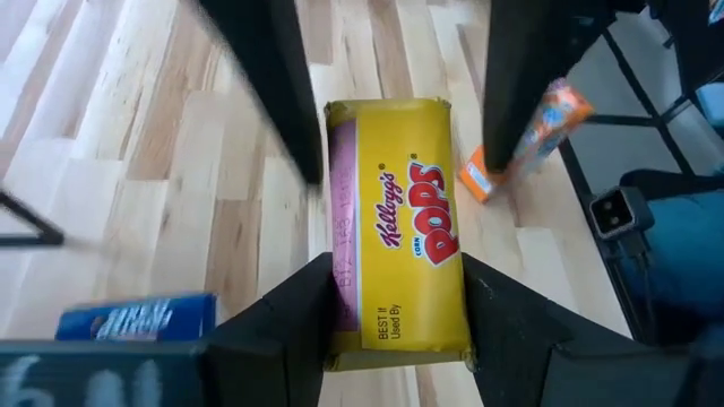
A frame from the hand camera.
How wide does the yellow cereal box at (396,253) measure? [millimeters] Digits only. 30
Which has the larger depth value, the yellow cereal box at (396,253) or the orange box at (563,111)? orange box
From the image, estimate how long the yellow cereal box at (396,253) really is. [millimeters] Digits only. 66
